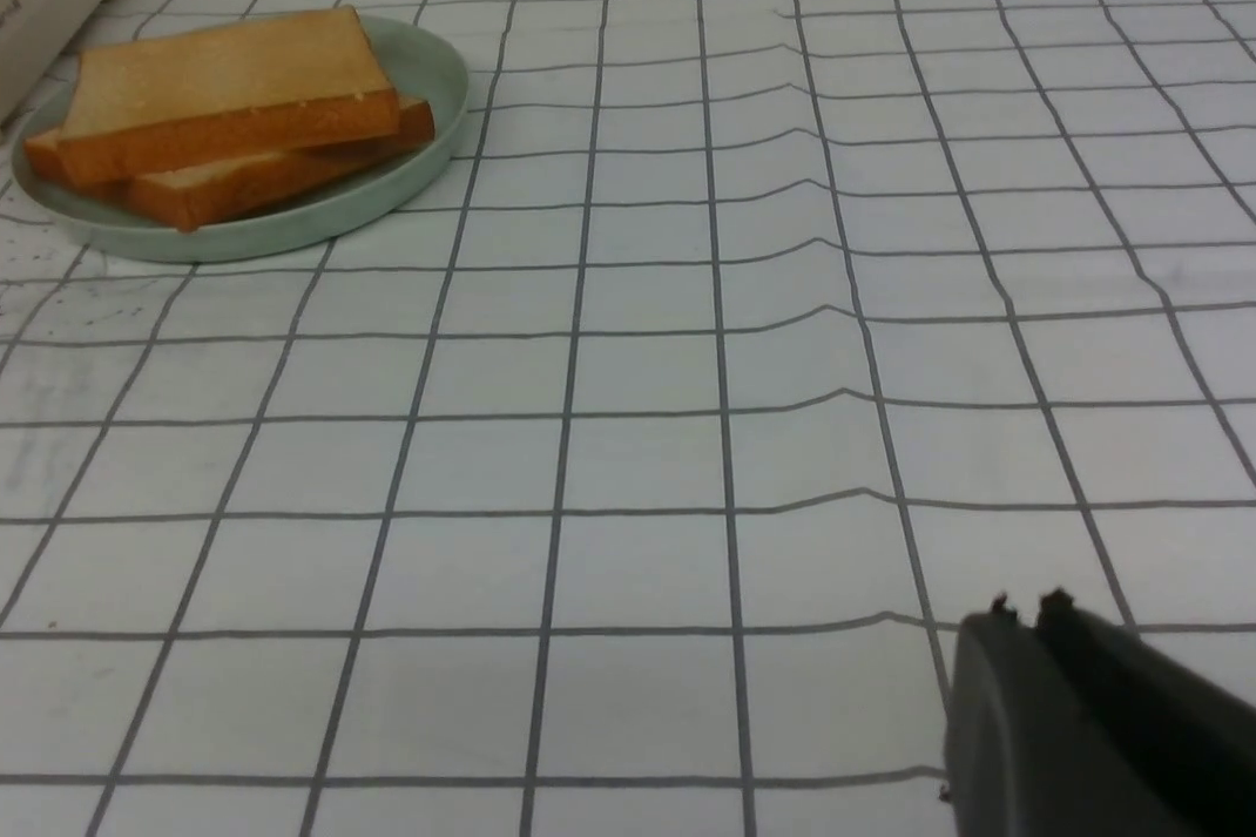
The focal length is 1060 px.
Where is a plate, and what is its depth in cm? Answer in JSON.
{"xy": [421, 60], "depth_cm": 47.7}
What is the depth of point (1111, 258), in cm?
35.7
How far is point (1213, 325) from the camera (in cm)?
32.9
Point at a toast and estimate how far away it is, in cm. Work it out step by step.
Position in the image: (254, 87)
Edges: (64, 121), (380, 67)
Size in pixels = sqrt((380 - 64)**2 + (121 - 67)**2) = 321 px
True size ~ 11.3 cm
Depth = focal length * true size / size in pixels = 1060 * 11.3 / 321 = 37.3 cm
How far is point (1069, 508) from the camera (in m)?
0.281
